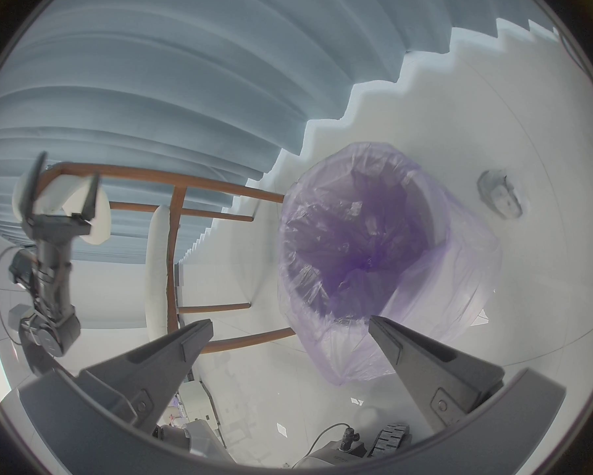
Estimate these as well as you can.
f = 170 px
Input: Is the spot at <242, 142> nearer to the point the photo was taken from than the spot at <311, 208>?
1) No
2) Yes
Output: 1) No
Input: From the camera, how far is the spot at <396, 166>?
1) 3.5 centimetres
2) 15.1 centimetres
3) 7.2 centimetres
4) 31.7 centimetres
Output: 2) 15.1 centimetres
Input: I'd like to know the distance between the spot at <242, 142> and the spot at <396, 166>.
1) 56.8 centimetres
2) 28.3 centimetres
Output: 1) 56.8 centimetres
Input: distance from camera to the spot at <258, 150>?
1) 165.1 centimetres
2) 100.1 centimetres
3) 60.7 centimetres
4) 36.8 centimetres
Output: 3) 60.7 centimetres
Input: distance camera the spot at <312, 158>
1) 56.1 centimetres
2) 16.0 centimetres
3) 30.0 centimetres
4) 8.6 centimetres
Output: 1) 56.1 centimetres
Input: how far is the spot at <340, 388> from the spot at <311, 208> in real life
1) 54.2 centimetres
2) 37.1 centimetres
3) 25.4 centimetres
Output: 1) 54.2 centimetres
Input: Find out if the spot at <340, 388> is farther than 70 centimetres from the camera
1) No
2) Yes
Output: 1) No
